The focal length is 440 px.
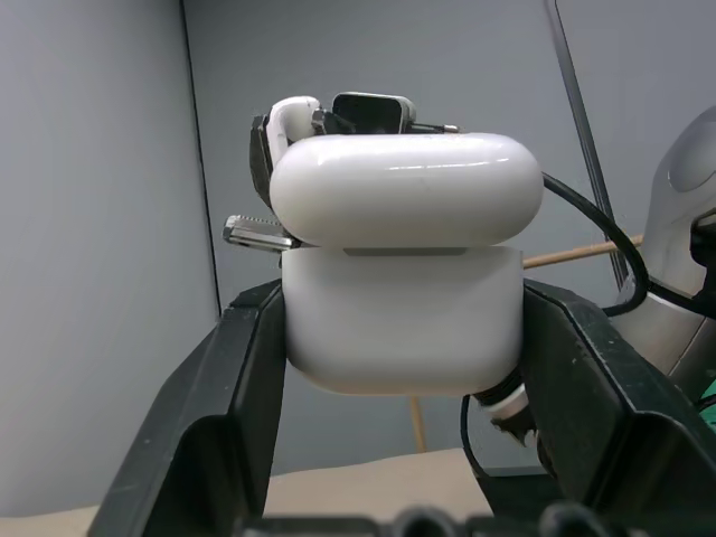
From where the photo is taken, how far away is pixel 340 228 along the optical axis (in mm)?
81

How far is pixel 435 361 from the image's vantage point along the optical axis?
0.088m

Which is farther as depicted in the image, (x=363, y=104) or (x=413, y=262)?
(x=363, y=104)

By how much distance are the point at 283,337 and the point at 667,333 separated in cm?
26.7

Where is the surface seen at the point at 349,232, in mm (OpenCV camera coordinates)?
(-1, -7, 81)

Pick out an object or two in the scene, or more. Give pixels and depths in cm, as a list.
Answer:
- white case (402,262): 8.9 cm

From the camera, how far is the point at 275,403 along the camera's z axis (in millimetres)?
85

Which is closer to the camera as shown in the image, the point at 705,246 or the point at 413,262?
the point at 413,262

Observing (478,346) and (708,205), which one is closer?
(478,346)

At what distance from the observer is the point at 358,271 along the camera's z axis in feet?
0.292

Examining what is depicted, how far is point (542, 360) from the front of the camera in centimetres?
8.5

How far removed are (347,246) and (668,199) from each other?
0.873ft

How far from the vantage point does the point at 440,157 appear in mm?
77

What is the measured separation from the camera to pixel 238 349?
2.80 inches

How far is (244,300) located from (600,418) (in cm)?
6.4

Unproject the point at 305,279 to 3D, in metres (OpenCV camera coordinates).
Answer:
(-0.010, 0.002, 0.090)

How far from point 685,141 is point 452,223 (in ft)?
0.866

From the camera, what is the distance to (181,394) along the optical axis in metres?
0.064
